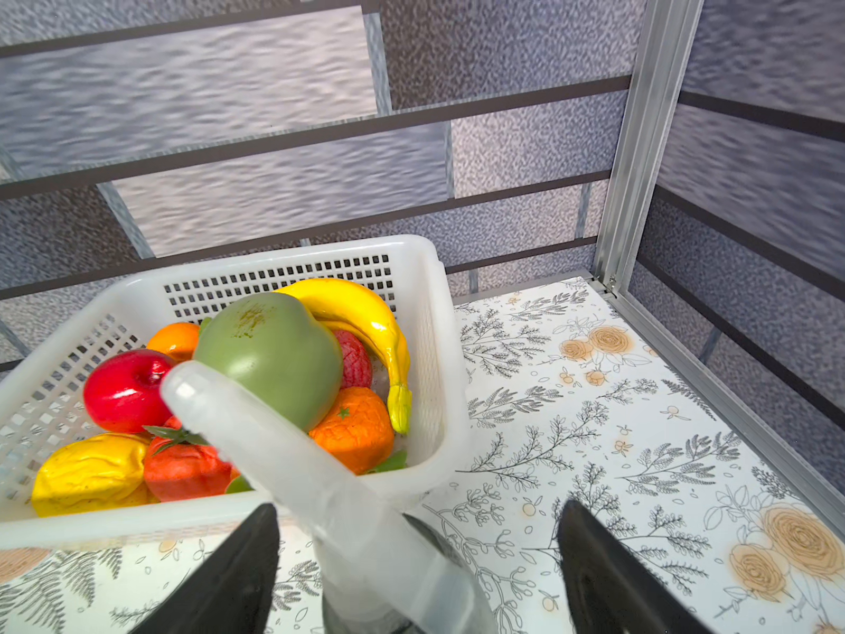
Q1. How big is the sideways gap from the hand to the fruit basket @ [432, 330], and which way? Use a full sentence.
A1. To line the gripper up with the fruit basket @ [432, 330], it needs to move 1.2 centimetres right.

